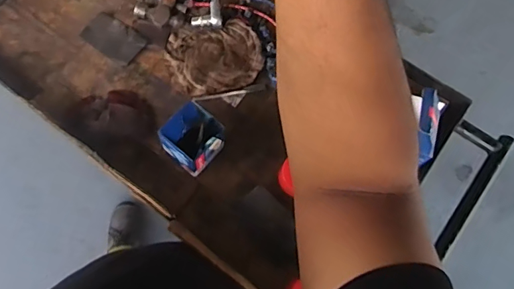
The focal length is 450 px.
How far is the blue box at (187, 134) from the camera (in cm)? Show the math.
Endpoints: (168, 118), (214, 158)
True size: about 9.5 cm
Size in pixels = sqrt((214 - 168)^2 + (158 - 118)^2) = 61 px
Distance from the camera = focal length * true size / size in pixels = 450 * 9.5 / 61 = 70.1 cm
